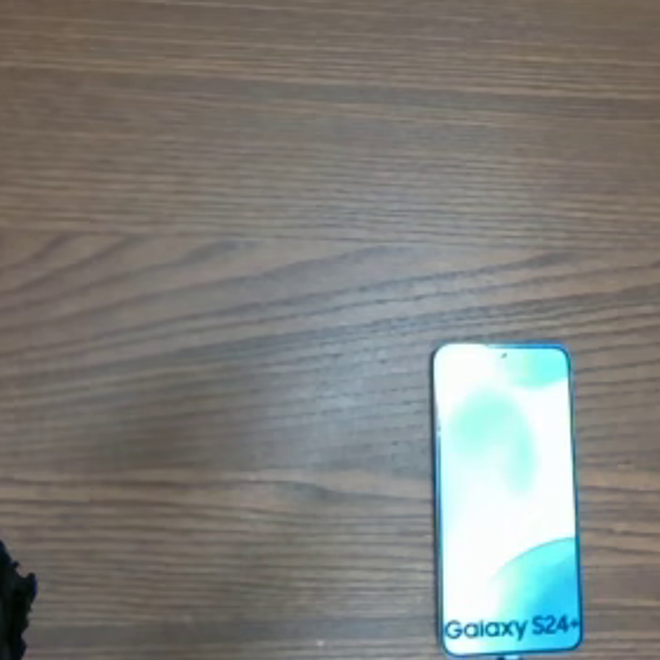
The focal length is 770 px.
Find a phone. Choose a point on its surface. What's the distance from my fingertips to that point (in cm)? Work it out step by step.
Where the fingertips would meet: at (385, 583), depth ≈ 9.5 cm
Phone: at (503, 404), depth ≈ 40.6 cm
Ahead = object depth - fingertip depth = 40.6 - 9.5 = 31.1 cm
Right of the fingertips ≈ 5.9 cm
Down from the fingertips ≈ 1.5 cm
Total distance = √(ahead² + right² + down²) = √(31.1² + 5.9² + 1.5²) = 31.7 cm
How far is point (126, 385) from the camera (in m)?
0.39
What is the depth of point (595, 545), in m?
0.41
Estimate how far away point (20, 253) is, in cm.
38.8
